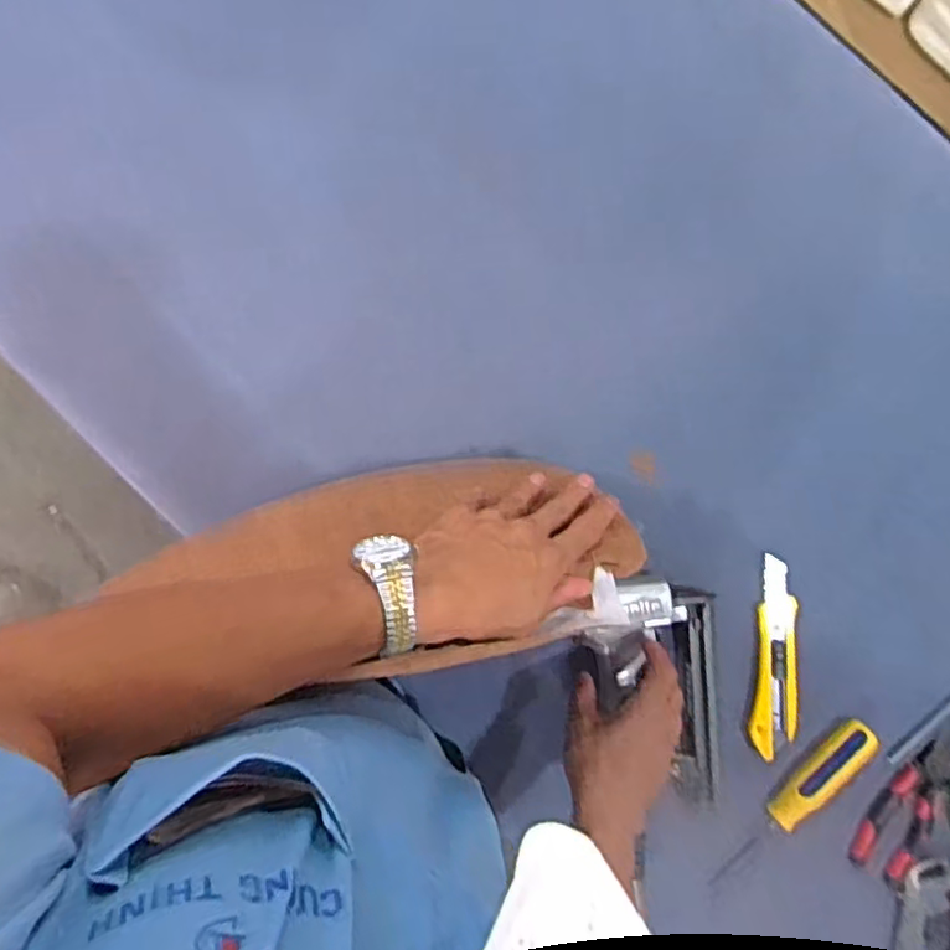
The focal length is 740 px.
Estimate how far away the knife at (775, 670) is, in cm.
65.2
